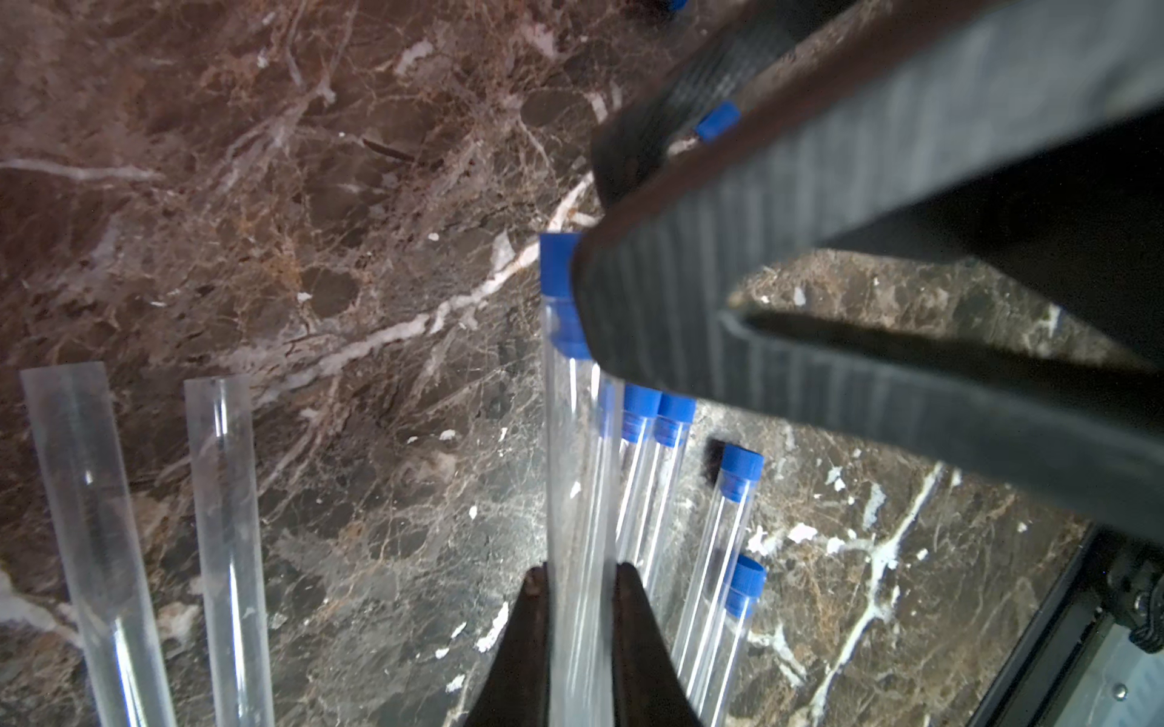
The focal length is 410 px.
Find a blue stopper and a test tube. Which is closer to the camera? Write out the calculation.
Blue stopper: at (749, 574), depth ≈ 16.8 cm
Test tube: at (127, 683), depth ≈ 12.8 cm
Comparison: 12.8 < 16.8
Closer to the camera: test tube
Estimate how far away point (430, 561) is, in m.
0.15
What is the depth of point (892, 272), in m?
0.20
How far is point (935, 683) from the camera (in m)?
0.21
